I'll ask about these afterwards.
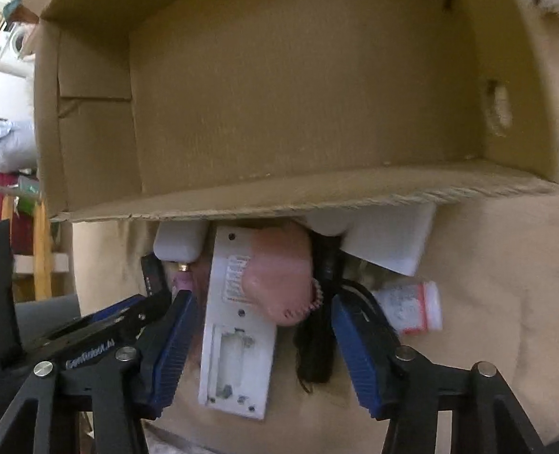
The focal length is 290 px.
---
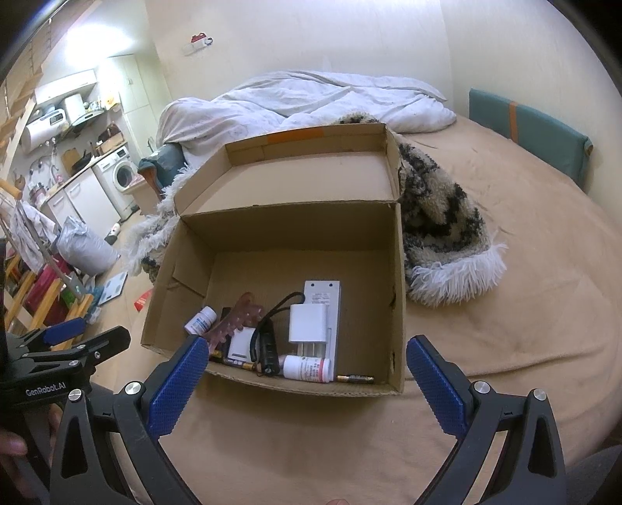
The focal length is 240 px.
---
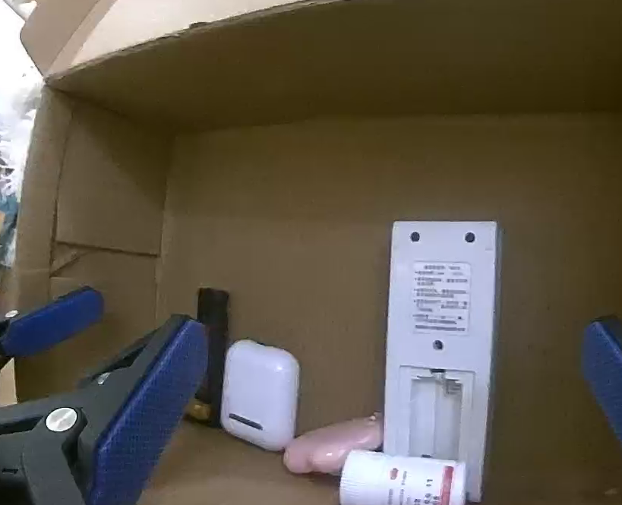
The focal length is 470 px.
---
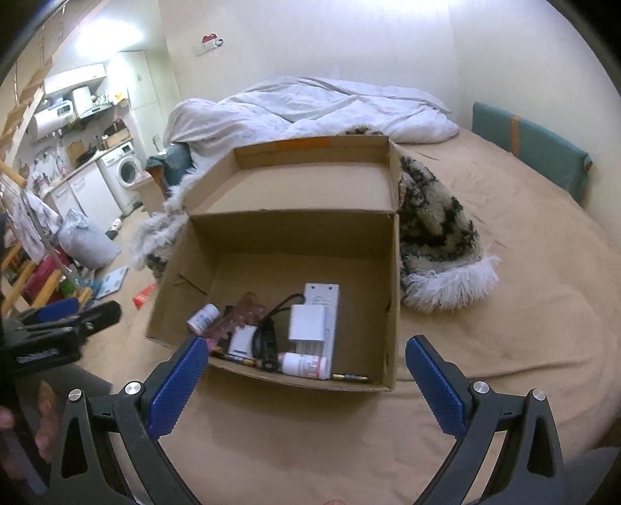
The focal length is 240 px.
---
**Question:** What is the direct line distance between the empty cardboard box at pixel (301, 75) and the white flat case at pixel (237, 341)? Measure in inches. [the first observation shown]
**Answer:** 6.6

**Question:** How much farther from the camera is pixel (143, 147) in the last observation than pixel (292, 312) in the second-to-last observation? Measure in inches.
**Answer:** 79.1

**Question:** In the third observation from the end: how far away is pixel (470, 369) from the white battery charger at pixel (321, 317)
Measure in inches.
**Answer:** 7.5

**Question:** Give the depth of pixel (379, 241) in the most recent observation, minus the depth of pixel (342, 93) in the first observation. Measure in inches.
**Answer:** 5.2

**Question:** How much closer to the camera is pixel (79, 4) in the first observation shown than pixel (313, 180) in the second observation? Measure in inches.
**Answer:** 5.5

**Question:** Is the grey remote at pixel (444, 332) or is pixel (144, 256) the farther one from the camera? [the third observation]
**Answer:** pixel (144, 256)

